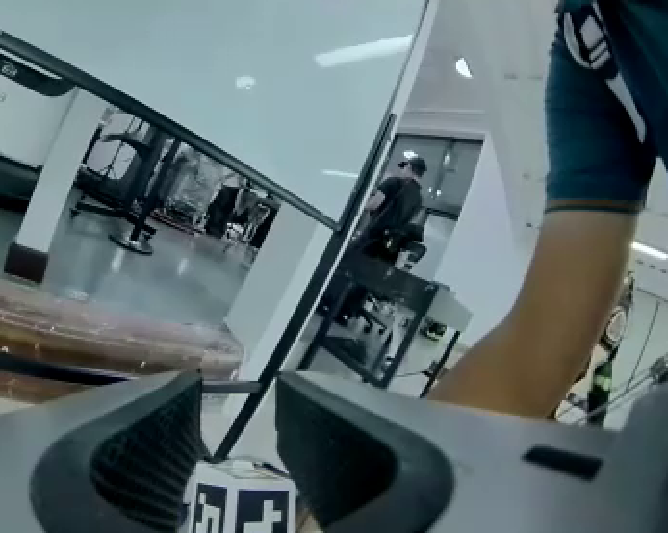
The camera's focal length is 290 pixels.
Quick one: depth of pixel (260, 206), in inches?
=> Somewhere near 153.5 inches.
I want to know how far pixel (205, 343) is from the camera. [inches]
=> That's 36.6 inches.
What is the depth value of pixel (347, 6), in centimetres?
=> It's roughly 47.2 centimetres from the lens.
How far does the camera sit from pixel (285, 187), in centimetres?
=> Looks like 52.4 centimetres.
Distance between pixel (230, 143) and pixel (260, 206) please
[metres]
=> About 3.643 metres apart.
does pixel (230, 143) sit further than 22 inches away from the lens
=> nope
